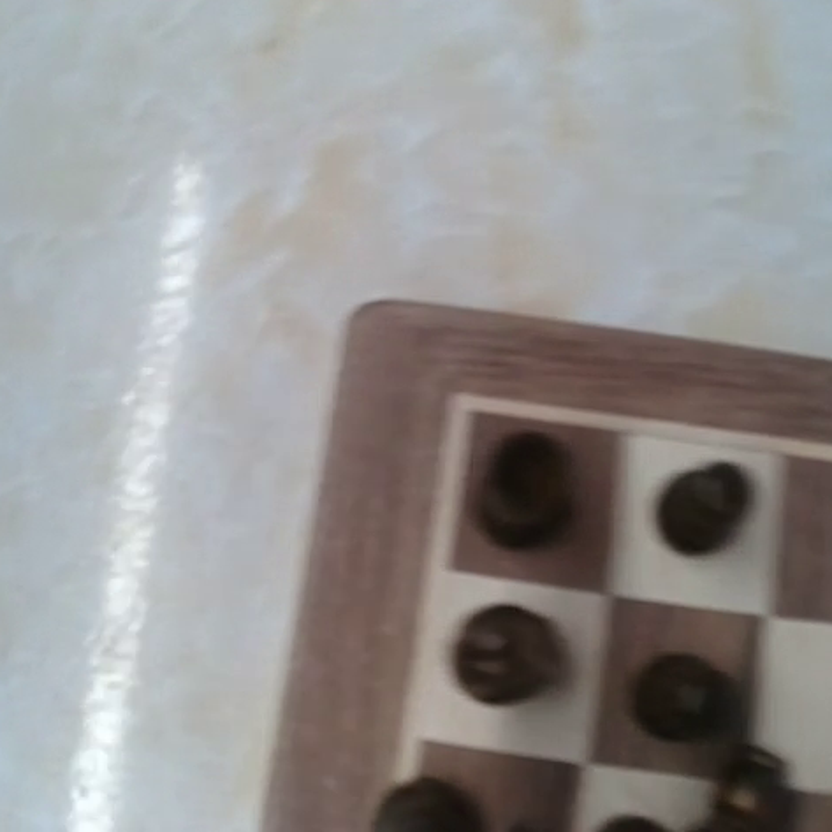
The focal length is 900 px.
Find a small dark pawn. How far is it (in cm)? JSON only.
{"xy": [428, 804], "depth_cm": 14.7}
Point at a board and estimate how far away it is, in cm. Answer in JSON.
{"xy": [815, 611], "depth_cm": 15.3}
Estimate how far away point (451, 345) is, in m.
0.175
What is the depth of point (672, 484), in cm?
15.5
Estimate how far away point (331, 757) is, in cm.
15.7
